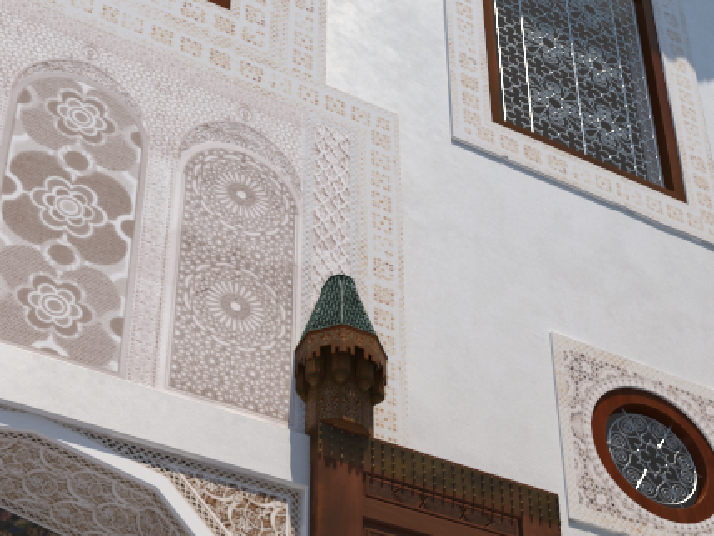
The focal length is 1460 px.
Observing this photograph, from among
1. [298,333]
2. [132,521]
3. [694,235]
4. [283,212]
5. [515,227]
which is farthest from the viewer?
[694,235]

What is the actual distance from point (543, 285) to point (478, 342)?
33 cm

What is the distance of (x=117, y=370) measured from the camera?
288cm

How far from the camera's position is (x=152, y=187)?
325 centimetres

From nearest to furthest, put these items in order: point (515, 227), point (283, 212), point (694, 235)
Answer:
point (283, 212) < point (515, 227) < point (694, 235)

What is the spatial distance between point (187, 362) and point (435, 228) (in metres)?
0.89

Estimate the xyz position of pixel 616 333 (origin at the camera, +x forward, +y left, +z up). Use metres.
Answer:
(3.70, -0.65, -0.16)

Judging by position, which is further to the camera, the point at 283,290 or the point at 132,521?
the point at 283,290

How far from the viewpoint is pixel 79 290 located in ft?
9.74

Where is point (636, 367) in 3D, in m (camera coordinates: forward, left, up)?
(3.64, -0.70, -0.24)

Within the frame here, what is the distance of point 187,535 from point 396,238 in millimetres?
1071

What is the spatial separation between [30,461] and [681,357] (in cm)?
177

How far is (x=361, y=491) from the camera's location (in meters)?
2.87

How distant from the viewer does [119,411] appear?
9.16 feet

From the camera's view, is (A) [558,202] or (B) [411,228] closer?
(B) [411,228]

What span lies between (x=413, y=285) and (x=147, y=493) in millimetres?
963

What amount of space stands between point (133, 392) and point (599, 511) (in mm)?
1099

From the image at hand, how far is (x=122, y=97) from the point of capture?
3393mm

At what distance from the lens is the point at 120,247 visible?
10.2 ft

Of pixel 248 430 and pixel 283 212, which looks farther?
pixel 283 212

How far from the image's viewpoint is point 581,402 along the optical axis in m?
3.46

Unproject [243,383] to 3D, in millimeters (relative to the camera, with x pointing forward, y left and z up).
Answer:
(3003, 231, -233)

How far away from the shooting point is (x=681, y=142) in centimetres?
441
